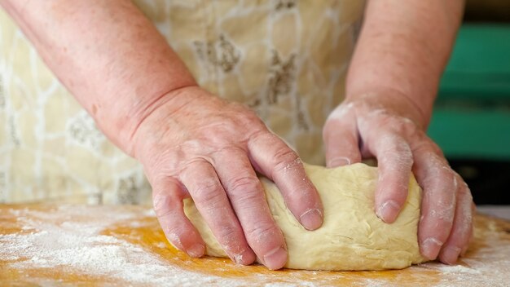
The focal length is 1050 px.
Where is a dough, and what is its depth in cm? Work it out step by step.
Position in the image: (340, 225)
Opposite edges: (188, 217), (416, 227)
Apparent size = sqrt((416 - 188)^2 + (227 - 217)^2) = 228 px
Actual size ≈ 17.5 cm
Depth = focal length * actual size / apparent size = 1050 * 17.5 / 228 = 80.6 cm
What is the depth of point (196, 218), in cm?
80.5
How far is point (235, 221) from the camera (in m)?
0.774
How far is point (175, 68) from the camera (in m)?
0.865
